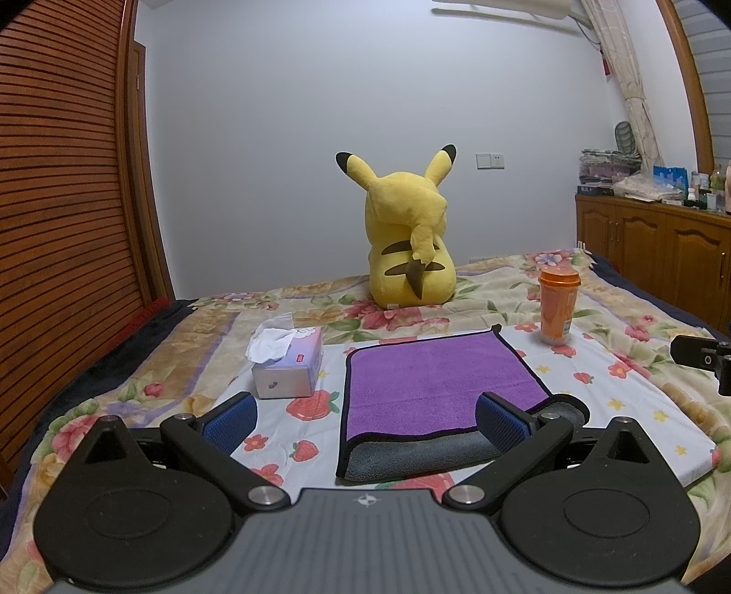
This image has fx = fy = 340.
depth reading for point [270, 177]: 171 centimetres
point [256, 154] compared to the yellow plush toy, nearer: The yellow plush toy
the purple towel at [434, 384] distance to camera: 50 centimetres
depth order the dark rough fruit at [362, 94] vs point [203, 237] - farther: Not in this picture
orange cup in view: Y
